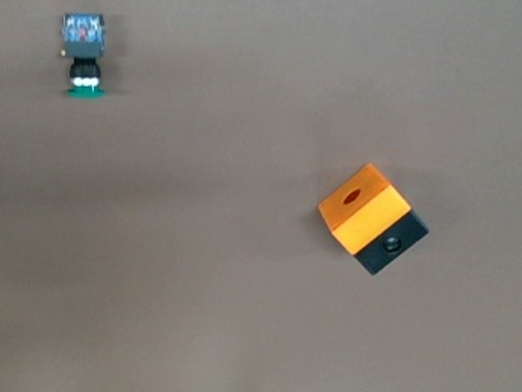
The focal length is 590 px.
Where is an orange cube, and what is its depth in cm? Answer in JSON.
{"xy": [372, 217], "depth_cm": 55.3}
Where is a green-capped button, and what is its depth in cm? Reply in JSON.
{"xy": [80, 58], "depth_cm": 55.6}
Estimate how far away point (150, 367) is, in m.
0.703
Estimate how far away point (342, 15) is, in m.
0.564
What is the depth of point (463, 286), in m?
0.666
